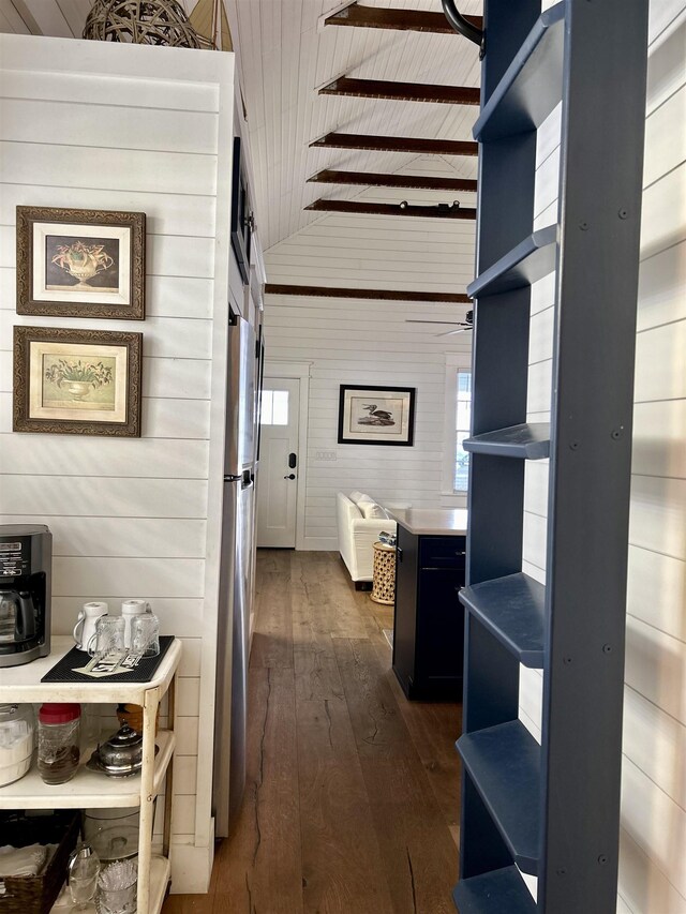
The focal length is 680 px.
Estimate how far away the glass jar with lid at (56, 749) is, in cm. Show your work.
Edge pixels: (60, 703), (57, 785)
Real size: about 21.4 cm
Size in the image = sqrt((60 - 57)^2 + (785 - 703)^2) = 82 px
Depth = focal length * real size / size in the image = 680 * 21.4 / 82 = 177.5 cm
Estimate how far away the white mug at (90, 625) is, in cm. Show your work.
Edge pixels: (99, 601), (78, 649)
Real size: about 14.7 cm
Size in the image = sqrt((99 - 78)^2 + (649 - 601)^2) = 52 px
Depth = focal length * real size / size in the image = 680 * 14.7 / 52 = 192.2 cm
